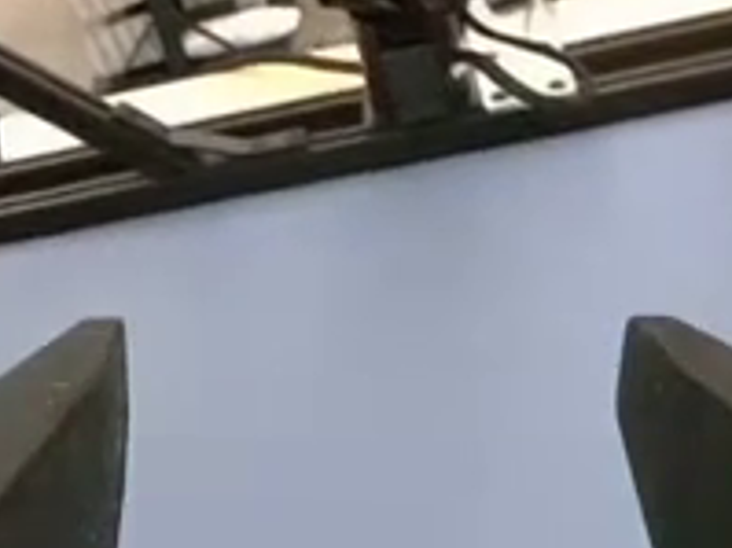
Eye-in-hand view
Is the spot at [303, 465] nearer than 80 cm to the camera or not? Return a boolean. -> True
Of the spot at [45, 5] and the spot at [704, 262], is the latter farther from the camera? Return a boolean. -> False
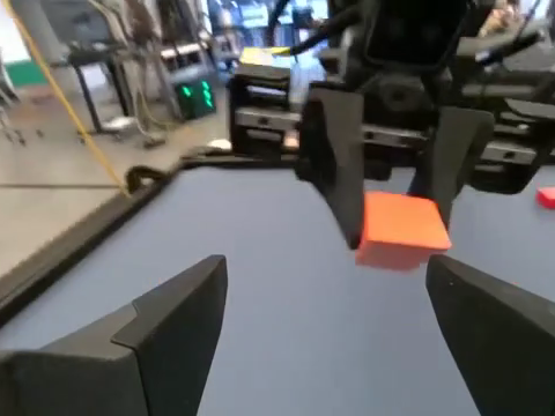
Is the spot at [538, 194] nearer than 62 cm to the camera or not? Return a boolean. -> True
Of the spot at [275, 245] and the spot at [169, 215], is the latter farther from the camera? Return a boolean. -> True
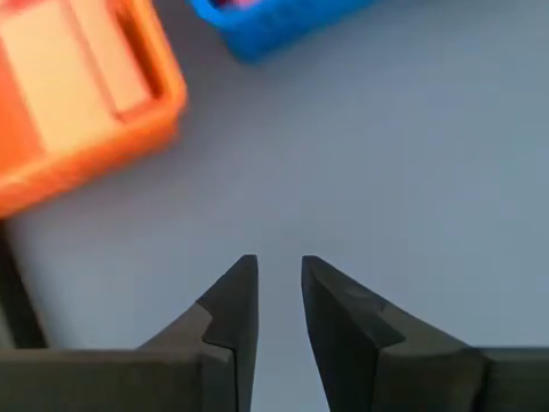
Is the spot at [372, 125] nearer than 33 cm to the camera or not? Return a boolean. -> True
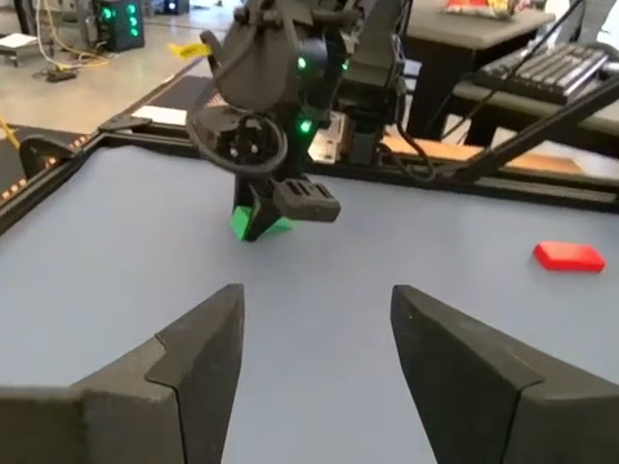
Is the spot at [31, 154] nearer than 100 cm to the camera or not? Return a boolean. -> True
